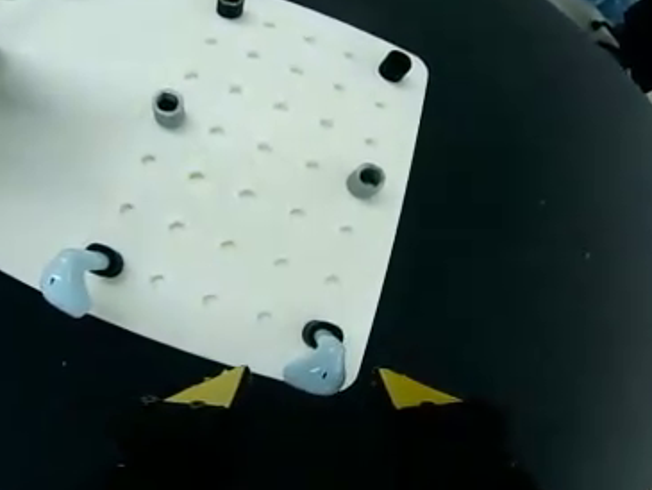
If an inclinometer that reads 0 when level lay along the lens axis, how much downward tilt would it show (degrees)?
71 deg
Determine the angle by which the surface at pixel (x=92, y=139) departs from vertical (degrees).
90 deg
